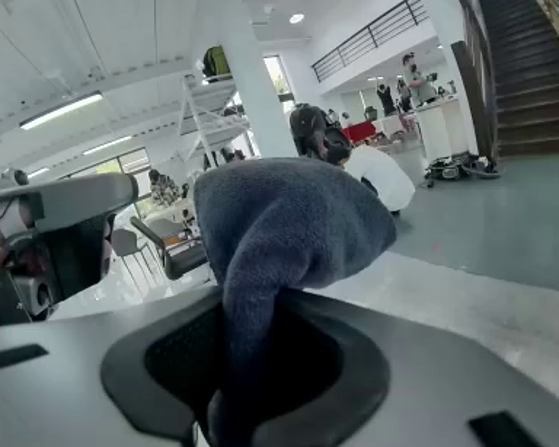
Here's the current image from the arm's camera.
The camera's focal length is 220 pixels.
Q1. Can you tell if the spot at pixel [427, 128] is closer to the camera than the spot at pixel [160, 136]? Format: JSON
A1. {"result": true}

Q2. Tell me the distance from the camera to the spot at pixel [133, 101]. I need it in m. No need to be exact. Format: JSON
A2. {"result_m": 3.0}

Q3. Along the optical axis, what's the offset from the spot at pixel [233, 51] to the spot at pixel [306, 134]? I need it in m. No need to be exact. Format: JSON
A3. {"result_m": 0.9}

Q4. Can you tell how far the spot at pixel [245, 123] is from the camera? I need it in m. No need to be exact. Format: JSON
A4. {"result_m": 1.9}

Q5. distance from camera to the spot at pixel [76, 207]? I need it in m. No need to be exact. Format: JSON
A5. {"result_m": 0.1}

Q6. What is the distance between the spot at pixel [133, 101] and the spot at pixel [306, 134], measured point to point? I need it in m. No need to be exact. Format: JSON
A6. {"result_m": 3.2}

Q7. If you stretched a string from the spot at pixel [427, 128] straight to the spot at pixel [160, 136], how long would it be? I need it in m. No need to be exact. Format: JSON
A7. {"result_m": 5.7}

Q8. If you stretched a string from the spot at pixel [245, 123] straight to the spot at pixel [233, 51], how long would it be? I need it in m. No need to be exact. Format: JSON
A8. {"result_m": 0.7}

